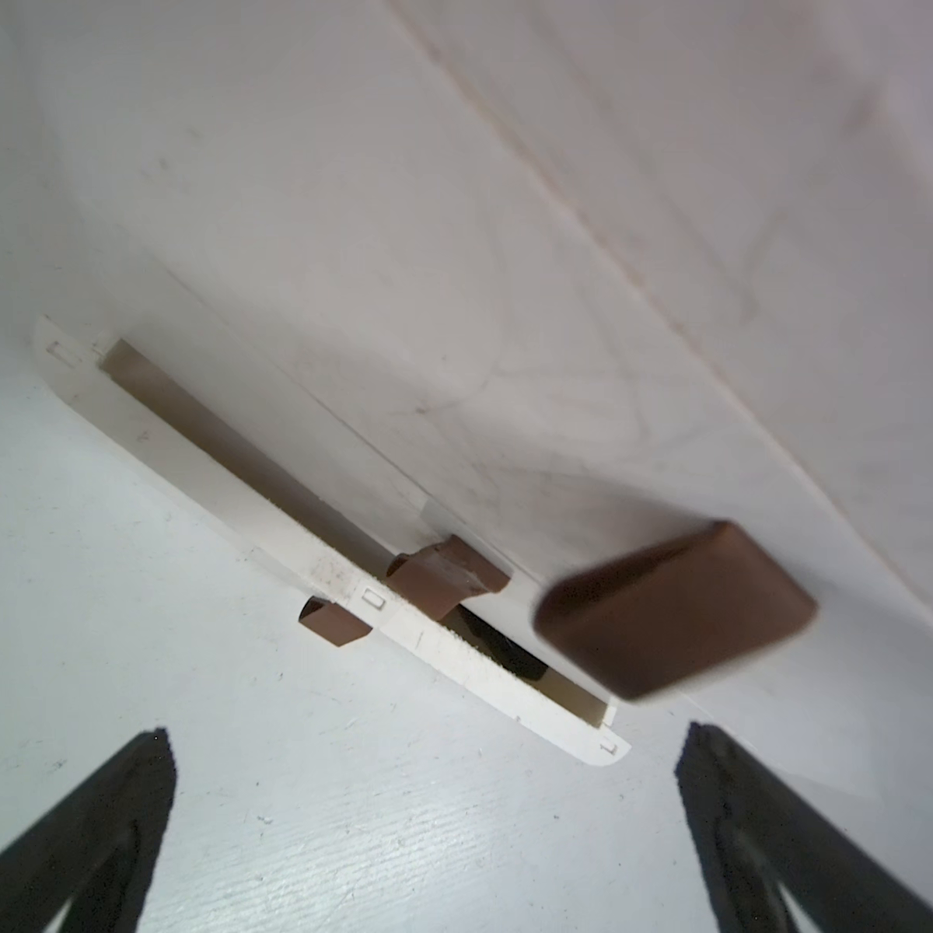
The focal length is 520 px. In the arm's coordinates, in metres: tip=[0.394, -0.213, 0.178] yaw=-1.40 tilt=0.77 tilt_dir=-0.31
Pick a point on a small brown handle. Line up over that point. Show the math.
Small brown handle: at (336, 626)
Spot straight below the gripper: (285, 644)
Offset right in the image ≈ 0.014 m
Offset up in the image ≈ 0.011 m
Image right, in the arm's axes = (cos(yaw), sin(yaw)) = (cos(-1.40), sin(-1.40)) = (0.170, -0.985)
Image up, in the arm's axes = (-sin(yaw), cos(yaw)) = (0.985, 0.170)
Move = offset right × image right + offset up × image up = 0.014 × (0.170, -0.985) + 0.011 × (0.985, 0.170) = (0.013, -0.012) m
Goal = tip + move = (0.394, -0.213) + (0.013, -0.012) = (0.407, -0.225) m
Distance to move = √(0.013² + (-0.012)²) = 0.018 m
Lined up already (within 0.02 m)? 0.018 < 0.02, so yes
